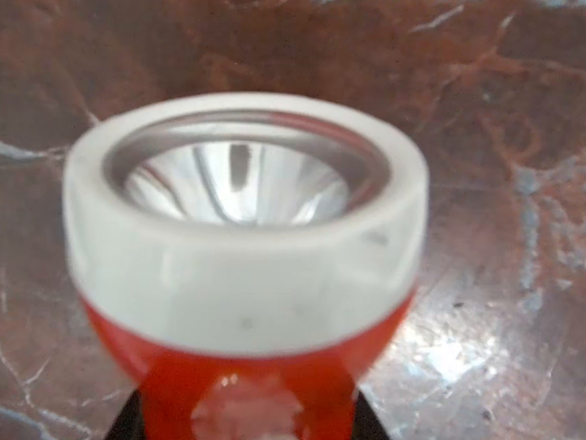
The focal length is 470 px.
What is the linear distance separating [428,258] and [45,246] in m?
0.080

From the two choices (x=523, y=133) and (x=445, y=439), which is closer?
(x=523, y=133)

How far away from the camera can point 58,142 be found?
86 mm

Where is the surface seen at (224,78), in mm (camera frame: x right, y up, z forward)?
(-13, 25, 83)

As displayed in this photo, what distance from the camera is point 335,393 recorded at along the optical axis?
0.075 meters

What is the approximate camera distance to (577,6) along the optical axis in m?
0.083

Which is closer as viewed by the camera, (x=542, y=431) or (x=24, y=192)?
(x=24, y=192)

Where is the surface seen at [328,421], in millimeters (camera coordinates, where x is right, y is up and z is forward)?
(5, -28, 77)

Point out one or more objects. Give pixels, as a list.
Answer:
- red flashlight (246, 238)

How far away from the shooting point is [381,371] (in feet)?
0.376

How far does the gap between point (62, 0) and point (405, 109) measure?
0.066m

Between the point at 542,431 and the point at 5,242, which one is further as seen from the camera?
the point at 542,431

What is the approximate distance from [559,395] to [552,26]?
80mm

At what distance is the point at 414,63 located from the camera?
0.085 meters

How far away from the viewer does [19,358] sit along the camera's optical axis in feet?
0.349

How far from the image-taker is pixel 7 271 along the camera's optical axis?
97 millimetres

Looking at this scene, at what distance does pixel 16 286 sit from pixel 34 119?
36mm

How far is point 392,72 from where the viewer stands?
0.281 ft
